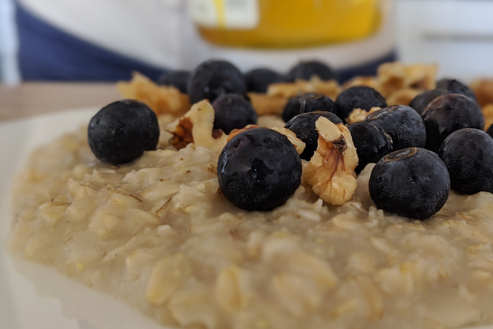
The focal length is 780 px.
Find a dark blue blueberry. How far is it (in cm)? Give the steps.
Position in the image: (259, 169)
Edge pixels: (222, 192), (294, 148)
Size in pixels = sqrt((294 - 222)^2 + (192 - 148)^2) = 84 px
True size: about 1.6 cm
Distance from the camera = focal length * true size / size in pixels = 780 * 1.6 / 84 = 14.9 cm
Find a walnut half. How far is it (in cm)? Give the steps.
Position in the image: (333, 163)
Edge pixels: (330, 121), (333, 204)
Size in pixels = sqrt((333 - 330)^2 + (204 - 121)^2) = 83 px
True size: about 1.7 cm
Distance from the camera = focal length * true size / size in pixels = 780 * 1.7 / 83 = 16.0 cm
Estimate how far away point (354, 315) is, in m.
0.140
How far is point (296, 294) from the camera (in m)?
0.139
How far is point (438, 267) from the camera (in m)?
0.144
